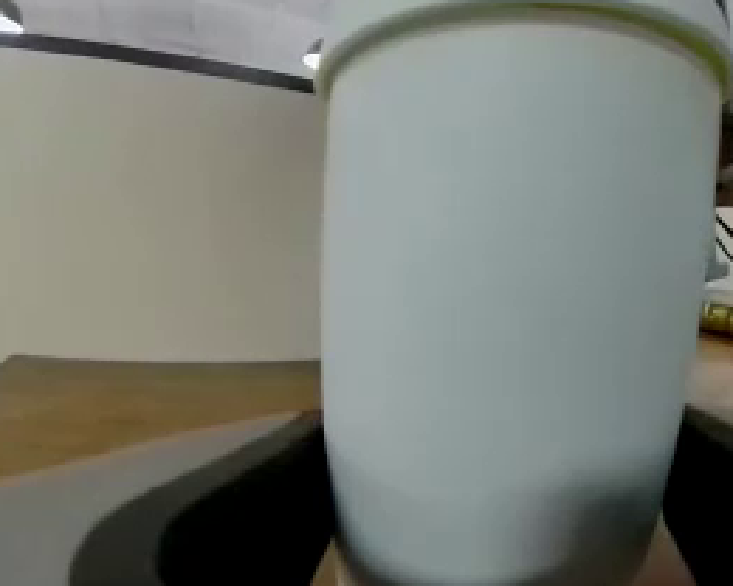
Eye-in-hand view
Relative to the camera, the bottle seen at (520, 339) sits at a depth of 4.9 centimetres.
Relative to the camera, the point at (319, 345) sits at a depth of 44.5 centimetres.
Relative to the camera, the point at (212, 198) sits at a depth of 39.3 centimetres.
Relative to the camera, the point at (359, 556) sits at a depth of 7.6 centimetres.
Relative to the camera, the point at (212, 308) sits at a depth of 41.1 centimetres.
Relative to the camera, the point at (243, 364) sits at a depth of 42.0 centimetres.
